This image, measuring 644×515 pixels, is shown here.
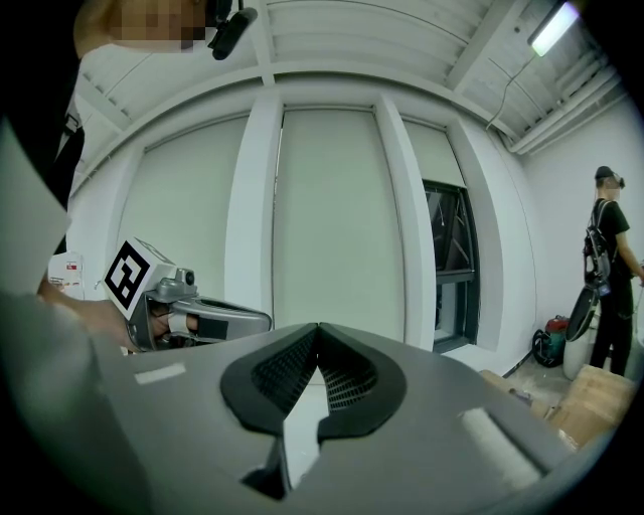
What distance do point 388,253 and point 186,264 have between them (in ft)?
4.602

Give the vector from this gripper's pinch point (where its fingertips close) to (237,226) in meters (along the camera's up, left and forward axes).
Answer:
(0.195, 0.440, 0.640)

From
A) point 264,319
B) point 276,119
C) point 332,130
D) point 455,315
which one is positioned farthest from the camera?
point 455,315

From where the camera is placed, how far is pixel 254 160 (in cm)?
79.2

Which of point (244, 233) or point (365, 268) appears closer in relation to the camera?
point (244, 233)

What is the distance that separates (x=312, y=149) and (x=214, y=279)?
1.140 meters

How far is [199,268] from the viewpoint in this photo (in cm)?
89.2

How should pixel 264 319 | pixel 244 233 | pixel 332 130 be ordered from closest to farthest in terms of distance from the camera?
1. pixel 264 319
2. pixel 244 233
3. pixel 332 130

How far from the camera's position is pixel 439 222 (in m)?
1.228

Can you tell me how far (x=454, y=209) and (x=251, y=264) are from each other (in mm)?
1765

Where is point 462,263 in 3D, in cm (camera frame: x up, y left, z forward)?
(-8.9, -131.0, 112.4)

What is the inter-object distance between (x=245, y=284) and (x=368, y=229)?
2.543 ft

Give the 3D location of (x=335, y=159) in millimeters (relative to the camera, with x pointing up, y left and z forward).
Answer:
(669, -97, 981)

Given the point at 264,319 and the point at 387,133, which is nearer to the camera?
the point at 264,319

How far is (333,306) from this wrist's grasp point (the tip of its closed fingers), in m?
0.813

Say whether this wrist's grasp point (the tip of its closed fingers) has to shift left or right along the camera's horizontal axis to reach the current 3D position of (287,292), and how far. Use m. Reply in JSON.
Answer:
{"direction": "left", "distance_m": 0.200}

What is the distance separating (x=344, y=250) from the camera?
90.7 centimetres

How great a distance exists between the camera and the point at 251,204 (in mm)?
761

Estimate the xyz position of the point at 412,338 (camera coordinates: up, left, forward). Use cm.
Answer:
(-50.2, -53.1, 75.4)

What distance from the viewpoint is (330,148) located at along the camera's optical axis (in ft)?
3.254

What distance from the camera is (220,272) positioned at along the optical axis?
89.1cm

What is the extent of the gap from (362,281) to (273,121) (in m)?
1.237

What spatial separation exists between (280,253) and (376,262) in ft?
1.940

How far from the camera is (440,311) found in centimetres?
124.5

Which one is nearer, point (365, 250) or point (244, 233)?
point (244, 233)

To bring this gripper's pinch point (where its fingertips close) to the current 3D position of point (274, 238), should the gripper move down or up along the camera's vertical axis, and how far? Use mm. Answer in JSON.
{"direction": "up", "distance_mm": 144}

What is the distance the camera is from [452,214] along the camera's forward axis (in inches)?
47.27
